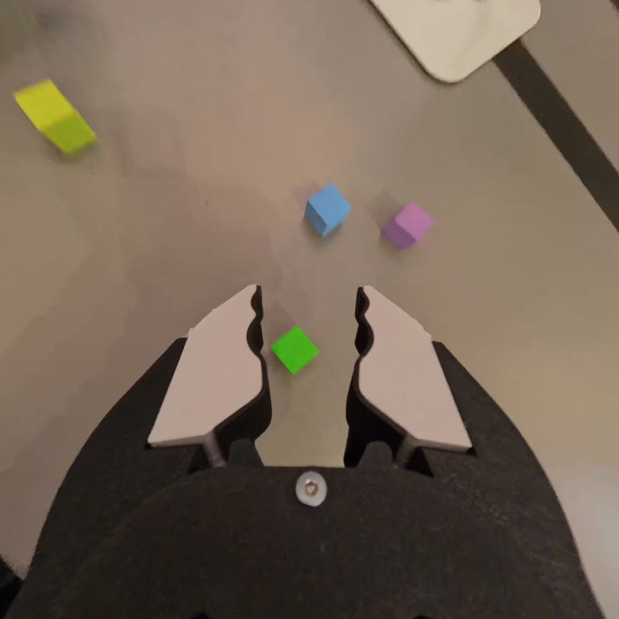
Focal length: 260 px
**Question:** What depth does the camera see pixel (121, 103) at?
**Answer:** 0.206 metres

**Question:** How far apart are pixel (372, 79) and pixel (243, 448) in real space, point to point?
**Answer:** 0.316 metres

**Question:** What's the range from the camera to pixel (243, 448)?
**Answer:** 0.058 metres

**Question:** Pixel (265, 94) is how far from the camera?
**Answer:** 0.225 metres

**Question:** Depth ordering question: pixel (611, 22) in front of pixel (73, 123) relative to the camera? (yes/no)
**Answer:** No

